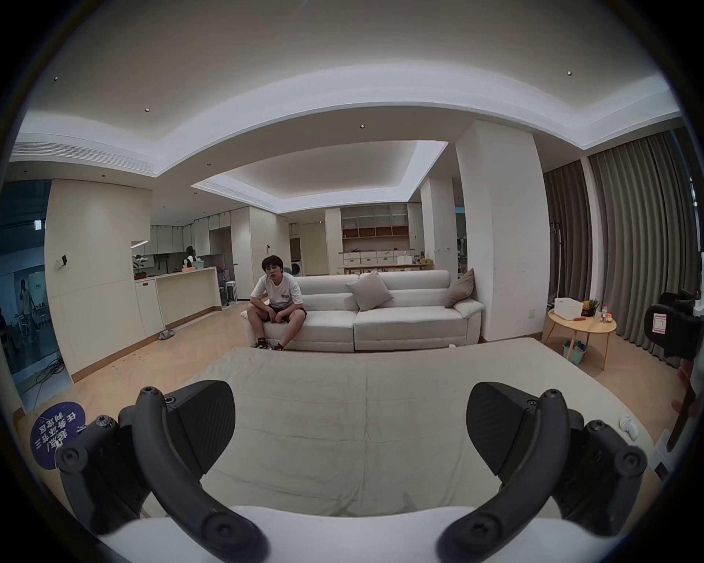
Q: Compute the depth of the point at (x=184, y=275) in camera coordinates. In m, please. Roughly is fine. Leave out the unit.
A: 3.14
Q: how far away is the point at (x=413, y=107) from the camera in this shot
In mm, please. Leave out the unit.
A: 1407
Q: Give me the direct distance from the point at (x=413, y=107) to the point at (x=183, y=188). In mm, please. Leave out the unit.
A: 3515
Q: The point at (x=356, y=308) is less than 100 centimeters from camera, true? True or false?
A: false
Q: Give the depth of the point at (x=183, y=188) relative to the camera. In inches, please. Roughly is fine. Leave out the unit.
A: 97
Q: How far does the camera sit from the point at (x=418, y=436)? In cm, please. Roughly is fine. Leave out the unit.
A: 52
